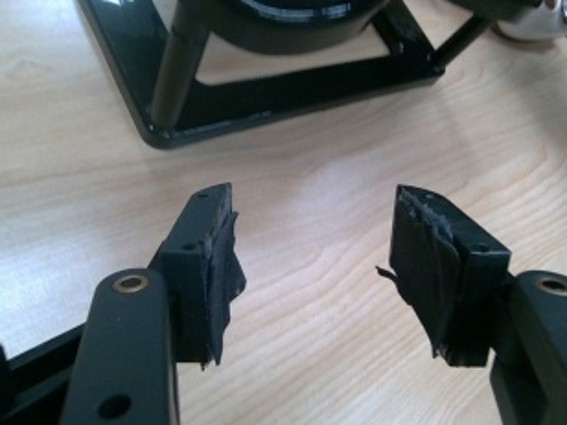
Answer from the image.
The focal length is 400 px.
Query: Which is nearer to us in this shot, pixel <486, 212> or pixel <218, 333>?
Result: pixel <218, 333>
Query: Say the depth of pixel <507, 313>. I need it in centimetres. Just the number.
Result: 7.2
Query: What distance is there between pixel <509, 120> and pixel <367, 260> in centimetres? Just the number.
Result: 24.0
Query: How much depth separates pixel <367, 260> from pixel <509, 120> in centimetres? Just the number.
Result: 13.2
